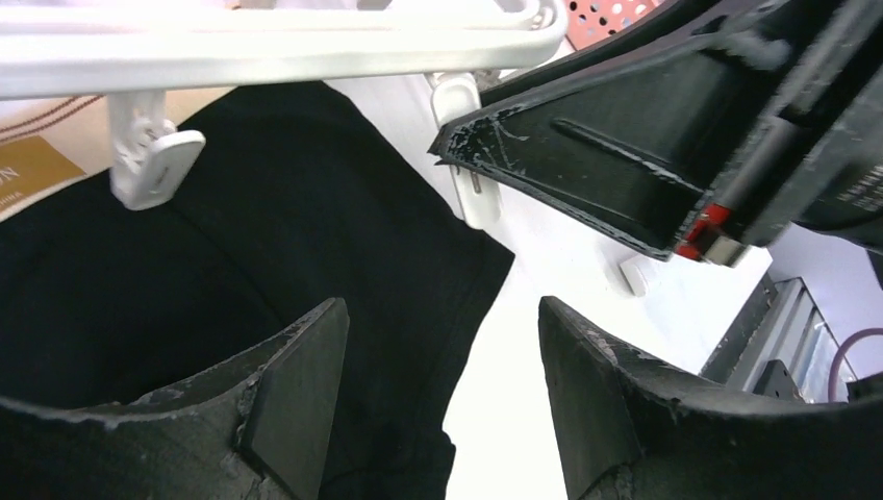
> Should you shift left or right to be lined up with the white clip at pixel [157, 151]? Use a full sentence.
Relative to the end effector, the white clip at pixel [157, 151] falls on the left.
> Would you say the black fabric at pixel [302, 221] is left or right of the gripper? Use a full sentence.
To reach the black fabric at pixel [302, 221], the hand has to go left.
